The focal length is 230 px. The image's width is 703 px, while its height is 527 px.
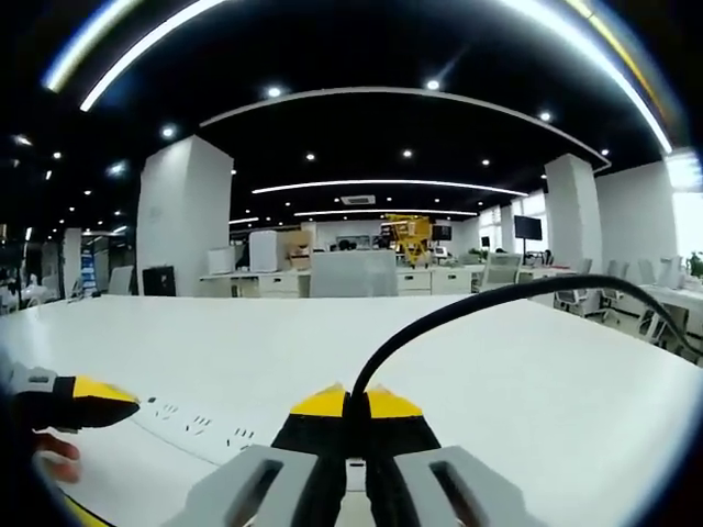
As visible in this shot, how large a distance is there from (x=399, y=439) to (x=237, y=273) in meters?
2.31

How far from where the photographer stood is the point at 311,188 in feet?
15.58

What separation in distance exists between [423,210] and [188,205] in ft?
14.77

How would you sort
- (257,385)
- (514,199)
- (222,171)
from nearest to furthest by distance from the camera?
(257,385), (222,171), (514,199)

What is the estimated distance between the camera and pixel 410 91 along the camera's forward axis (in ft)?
5.90

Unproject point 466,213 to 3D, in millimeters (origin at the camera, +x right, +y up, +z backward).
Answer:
(2605, 1550, -4875)

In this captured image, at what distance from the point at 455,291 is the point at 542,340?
1.86 metres

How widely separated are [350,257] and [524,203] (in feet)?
19.98

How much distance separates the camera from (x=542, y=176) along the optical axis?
11.331 ft

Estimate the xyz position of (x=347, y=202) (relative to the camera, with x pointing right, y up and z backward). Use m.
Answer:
(-0.170, 1.659, -4.830)

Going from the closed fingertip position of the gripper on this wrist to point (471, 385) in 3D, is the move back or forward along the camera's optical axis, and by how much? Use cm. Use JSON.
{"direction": "forward", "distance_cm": 8.6}

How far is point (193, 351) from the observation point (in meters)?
0.30

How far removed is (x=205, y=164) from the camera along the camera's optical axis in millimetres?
2273

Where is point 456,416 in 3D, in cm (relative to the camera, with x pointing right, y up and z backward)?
(9.1, -12.4, -16.8)

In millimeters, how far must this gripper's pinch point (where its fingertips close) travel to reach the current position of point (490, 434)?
122

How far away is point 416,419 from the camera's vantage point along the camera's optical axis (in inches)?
3.14

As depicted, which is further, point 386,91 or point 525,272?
point 525,272

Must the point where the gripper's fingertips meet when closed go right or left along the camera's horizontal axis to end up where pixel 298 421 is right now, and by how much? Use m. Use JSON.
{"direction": "left", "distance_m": 0.034}

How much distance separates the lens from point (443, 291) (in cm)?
205.3

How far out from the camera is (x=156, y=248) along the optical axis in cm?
200.7

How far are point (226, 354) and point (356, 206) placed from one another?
15.951 feet

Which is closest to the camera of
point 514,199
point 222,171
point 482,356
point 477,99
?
point 482,356

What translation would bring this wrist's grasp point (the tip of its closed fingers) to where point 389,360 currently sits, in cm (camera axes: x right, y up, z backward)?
(3.5, -5.6, -17.4)

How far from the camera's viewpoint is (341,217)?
508.7cm

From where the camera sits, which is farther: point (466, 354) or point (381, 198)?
point (381, 198)

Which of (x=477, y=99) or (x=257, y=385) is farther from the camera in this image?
(x=477, y=99)

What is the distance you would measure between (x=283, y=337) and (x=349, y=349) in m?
0.13
